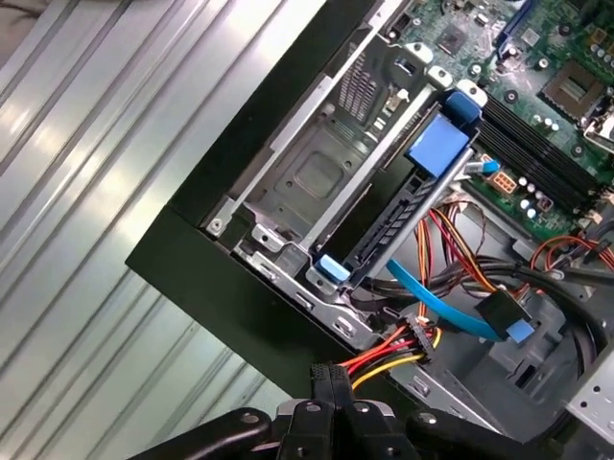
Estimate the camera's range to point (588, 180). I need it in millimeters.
Approximately 325 millimetres
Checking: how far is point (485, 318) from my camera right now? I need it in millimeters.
Approximately 150 millimetres
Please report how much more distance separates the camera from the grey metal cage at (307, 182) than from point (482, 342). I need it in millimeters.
Approximately 50 millimetres
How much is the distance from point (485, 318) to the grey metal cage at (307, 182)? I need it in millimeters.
Approximately 227 millimetres
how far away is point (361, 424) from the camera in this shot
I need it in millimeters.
Approximately 102 millimetres
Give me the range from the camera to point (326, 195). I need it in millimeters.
Approximately 350 millimetres
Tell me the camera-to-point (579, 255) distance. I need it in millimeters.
Approximately 312 millimetres
